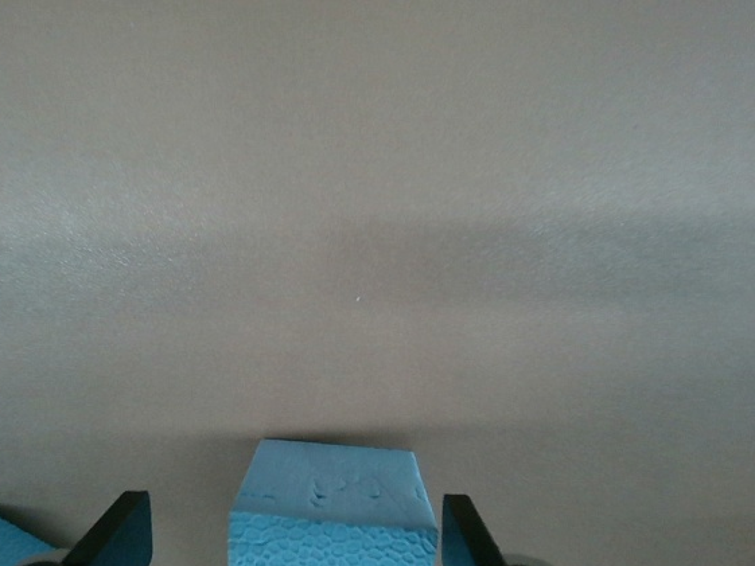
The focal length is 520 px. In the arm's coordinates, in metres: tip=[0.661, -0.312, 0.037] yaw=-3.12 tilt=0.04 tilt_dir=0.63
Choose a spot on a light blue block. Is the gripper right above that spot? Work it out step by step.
Light blue block: pixel (331, 558)
Spot straight below the gripper: (295, 525)
Offset right in the picture ~ 0.012 m
Offset up in the picture ~ 0.000 m
Picture right, in the arm's axes = (cos(yaw), sin(yaw)) = (cos(-3.12), sin(-3.12)) = (-1.000, -0.022)
Picture up, in the arm's axes = (-sin(yaw), cos(yaw)) = (0.022, -1.000)
Move = offset right * picture right + offset up * picture up = 0.012 * (-1.000, -0.022) + 0.000 * (0.022, -1.000) = (-0.012, 0.000) m
Target = tip + move = (0.661, -0.312) + (-0.012, 0.000) = (0.649, -0.312) m
Length of the move = sqrt((-0.012)**2 + 0.000**2) = 0.012 m
Lined up (within 0.02 m)? 0.012 < 0.02, so yes
